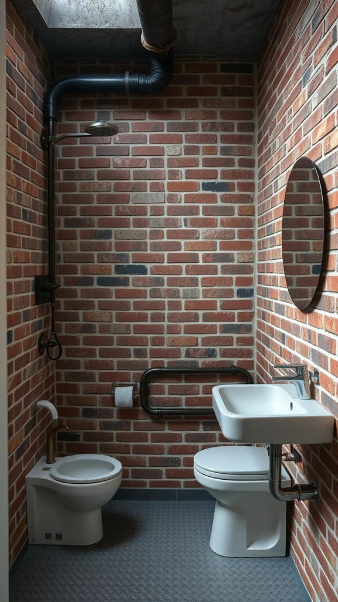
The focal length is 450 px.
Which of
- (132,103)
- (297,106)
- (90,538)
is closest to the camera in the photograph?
(297,106)

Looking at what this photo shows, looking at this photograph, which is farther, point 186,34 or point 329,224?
point 186,34

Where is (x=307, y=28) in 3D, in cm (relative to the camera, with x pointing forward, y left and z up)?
(179, -55, 109)

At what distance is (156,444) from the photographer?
2.82 metres

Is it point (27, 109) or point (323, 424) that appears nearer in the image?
point (323, 424)

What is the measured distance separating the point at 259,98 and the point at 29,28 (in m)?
1.33

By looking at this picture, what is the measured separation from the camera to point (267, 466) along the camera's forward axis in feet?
7.19

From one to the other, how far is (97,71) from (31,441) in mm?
2210

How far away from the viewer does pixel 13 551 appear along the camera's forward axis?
2131 mm

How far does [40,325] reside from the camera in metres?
2.57

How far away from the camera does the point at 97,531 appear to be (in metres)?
2.35

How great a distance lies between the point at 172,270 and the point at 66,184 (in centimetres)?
84

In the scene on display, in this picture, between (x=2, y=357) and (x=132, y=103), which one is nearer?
(x=2, y=357)

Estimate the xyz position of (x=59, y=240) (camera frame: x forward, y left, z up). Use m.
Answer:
(2.80, 0.68, 0.38)

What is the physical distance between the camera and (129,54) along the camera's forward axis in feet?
8.84

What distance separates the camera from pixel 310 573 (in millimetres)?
1834

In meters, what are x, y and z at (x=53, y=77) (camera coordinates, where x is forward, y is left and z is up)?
(2.77, 0.71, 1.37)

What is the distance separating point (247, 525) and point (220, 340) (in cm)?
105

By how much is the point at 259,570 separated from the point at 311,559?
410 millimetres

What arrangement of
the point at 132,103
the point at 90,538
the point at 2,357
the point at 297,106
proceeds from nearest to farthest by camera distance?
1. the point at 2,357
2. the point at 297,106
3. the point at 90,538
4. the point at 132,103

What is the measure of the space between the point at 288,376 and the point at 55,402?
163cm

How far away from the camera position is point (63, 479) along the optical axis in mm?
2248

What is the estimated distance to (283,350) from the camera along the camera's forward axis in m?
2.19
